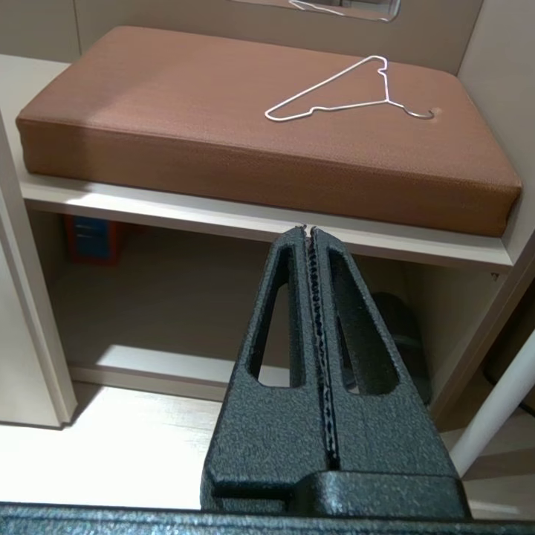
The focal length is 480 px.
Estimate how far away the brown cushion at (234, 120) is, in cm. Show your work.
Actual size ≈ 66.1 cm
Edge pixels: (39, 93), (507, 158)
Size in the image = √((507 − 39)² + (158 − 93)²) = 472 px
Distance from the camera = focal length × actual size / size in the image = 480 × 66.1 / 472 = 67.2 cm
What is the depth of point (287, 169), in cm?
63.4
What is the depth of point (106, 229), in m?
0.984
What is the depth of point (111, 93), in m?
0.688
